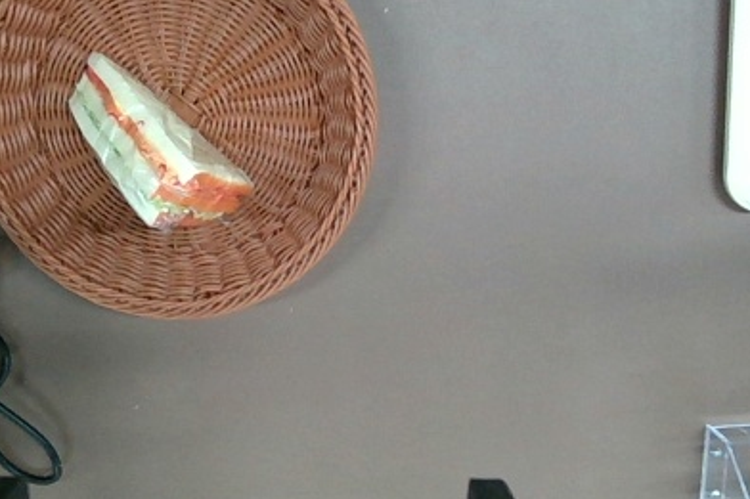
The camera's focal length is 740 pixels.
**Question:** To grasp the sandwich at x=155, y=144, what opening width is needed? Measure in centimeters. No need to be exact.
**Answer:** roughly 7 centimeters

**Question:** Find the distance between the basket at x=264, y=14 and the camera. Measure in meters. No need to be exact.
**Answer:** I'd estimate 0.54 meters.

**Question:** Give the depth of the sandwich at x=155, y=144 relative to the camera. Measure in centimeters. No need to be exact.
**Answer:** Roughly 48 centimeters from the viewpoint.

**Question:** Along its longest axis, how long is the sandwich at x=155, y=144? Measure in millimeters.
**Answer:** About 143 millimeters, I think.

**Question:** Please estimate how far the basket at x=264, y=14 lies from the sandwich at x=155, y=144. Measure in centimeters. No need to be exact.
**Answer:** About 14 centimeters apart.

